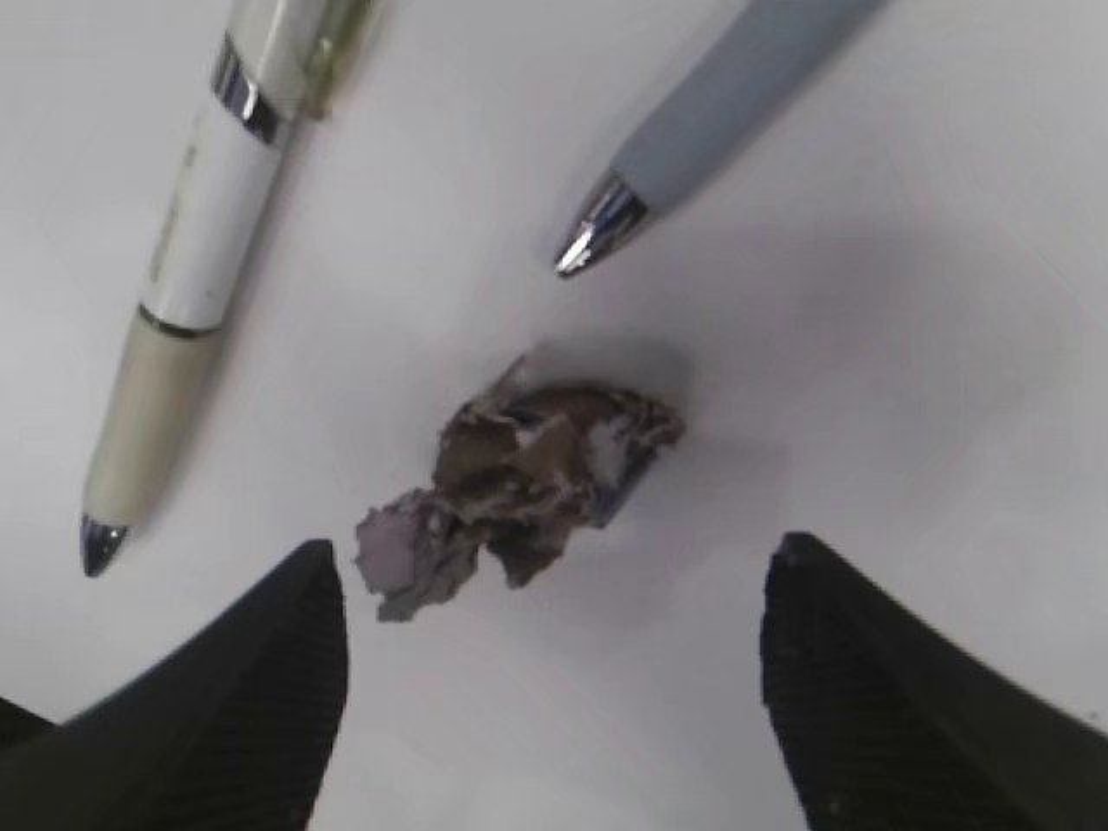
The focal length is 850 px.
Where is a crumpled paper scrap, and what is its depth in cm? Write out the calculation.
Location: (521, 476)
Endpoints: (397, 622), (605, 383)
Span in the image = √((605 - 397)² + (622 - 383)²) = 317 px
True span ≈ 4.8 cm
Depth = focal length × true span / span in the image = 850 × 4.8 / 317 = 12.9 cm
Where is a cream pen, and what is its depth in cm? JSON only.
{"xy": [199, 260], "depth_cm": 12.0}
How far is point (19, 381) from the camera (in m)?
0.144
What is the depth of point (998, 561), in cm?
14.0
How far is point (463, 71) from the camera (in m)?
0.116
